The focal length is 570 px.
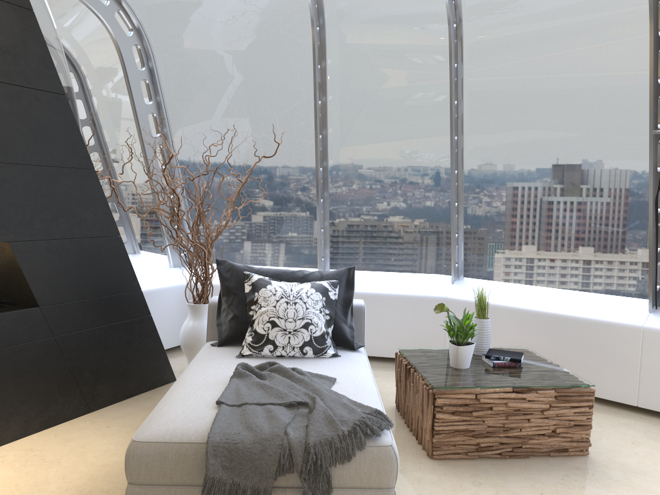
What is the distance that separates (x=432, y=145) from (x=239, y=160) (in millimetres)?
1799

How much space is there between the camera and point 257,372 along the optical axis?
3.05 metres

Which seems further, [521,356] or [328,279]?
[328,279]

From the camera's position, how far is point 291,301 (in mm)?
3646

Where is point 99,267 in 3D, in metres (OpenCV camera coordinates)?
(-1.52, 0.13, 3.76)

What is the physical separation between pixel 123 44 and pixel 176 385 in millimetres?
3249

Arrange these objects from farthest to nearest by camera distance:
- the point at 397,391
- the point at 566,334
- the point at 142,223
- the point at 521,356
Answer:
the point at 142,223 > the point at 566,334 > the point at 397,391 > the point at 521,356

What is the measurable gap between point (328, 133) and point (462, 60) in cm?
130

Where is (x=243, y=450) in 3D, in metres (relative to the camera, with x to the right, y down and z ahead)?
(-0.35, 0.83, 2.33)

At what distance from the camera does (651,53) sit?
11.8 ft

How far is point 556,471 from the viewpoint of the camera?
3.12 m

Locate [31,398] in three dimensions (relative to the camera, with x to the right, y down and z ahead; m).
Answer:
(-1.77, 0.90, 3.39)

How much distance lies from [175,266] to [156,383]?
1627 mm

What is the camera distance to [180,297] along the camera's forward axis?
530 centimetres

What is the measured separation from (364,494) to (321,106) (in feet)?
11.6

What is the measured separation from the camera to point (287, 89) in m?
5.10

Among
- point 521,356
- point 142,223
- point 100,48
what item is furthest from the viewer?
point 142,223

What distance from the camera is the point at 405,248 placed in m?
5.47

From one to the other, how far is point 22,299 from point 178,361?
70.3 inches

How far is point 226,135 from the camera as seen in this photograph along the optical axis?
17.5 ft

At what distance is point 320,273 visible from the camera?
4.05 meters

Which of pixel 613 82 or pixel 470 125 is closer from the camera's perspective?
pixel 613 82
